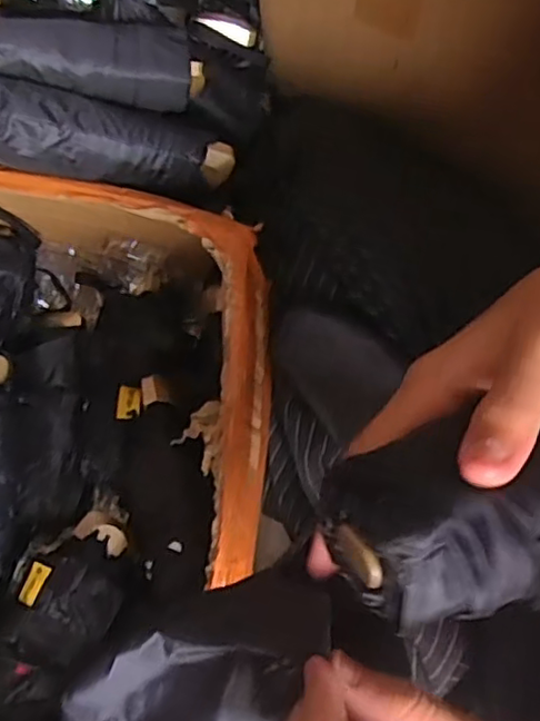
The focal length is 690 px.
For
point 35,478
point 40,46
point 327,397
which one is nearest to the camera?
point 40,46

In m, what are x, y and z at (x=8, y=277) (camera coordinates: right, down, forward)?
(-0.200, -0.064, 0.532)

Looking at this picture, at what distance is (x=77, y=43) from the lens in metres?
0.42

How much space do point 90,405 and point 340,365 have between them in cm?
19.8

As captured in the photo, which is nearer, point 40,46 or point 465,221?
point 40,46

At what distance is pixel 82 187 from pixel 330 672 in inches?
13.44

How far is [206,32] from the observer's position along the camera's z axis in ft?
1.66

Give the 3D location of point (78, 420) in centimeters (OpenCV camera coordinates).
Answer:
(-14.8, 4.5, 53.9)

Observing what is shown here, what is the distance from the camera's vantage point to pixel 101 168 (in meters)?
0.44

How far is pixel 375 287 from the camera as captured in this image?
0.50 metres

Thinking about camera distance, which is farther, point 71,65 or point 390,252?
point 390,252

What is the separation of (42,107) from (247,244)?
145 millimetres

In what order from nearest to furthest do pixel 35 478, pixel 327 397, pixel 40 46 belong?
pixel 40 46 < pixel 327 397 < pixel 35 478

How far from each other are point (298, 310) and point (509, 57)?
212 mm

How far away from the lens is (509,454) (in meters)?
0.20

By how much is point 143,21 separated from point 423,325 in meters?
0.29

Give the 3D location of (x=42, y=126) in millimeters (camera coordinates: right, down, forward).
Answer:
(-136, -140, 411)

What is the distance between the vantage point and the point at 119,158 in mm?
438

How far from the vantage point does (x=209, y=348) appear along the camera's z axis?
1.811 feet

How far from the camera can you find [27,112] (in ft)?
1.33

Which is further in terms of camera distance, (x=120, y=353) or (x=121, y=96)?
(x=120, y=353)

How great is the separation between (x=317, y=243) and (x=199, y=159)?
0.355 feet

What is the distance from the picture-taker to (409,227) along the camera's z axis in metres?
0.51
